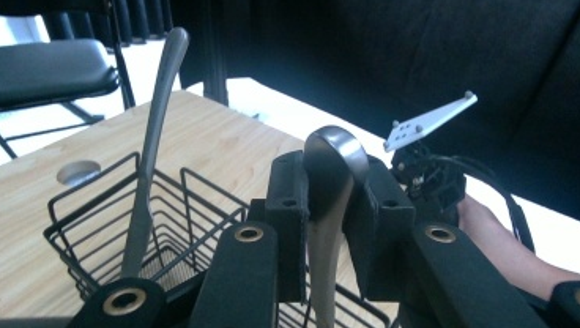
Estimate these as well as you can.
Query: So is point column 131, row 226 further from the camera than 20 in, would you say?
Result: nope
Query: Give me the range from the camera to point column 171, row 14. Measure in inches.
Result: 50.4 in
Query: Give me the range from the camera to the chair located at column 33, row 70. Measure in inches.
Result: 37.5 in
